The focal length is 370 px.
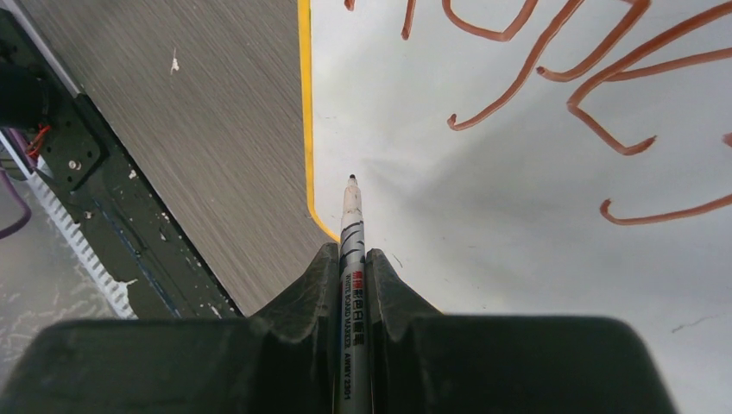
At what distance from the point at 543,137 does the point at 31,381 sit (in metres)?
0.15

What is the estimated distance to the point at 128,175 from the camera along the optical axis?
1.229ft

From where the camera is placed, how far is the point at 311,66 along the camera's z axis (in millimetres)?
168

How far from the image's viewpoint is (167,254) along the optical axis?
37.1cm

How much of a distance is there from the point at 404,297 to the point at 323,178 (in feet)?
0.52

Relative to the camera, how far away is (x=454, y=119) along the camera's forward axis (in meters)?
0.16

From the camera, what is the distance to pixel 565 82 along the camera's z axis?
0.12 metres

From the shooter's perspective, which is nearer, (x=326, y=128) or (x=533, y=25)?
(x=533, y=25)

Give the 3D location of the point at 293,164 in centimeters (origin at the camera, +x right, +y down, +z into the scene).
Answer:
(-5.9, -4.1, 32.1)

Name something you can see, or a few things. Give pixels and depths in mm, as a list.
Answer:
- marker (348, 207): 165 mm

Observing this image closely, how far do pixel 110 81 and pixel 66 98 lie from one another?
5.2cm

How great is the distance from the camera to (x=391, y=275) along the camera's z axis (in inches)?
4.36

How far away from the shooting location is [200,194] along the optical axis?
352 millimetres

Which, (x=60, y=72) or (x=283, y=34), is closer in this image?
(x=283, y=34)

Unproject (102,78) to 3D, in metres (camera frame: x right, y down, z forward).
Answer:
(-0.260, -0.134, 0.370)

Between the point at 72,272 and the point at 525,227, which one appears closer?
the point at 525,227

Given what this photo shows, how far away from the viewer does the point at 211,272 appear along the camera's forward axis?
1.185 feet

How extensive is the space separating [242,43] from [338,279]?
0.28 meters
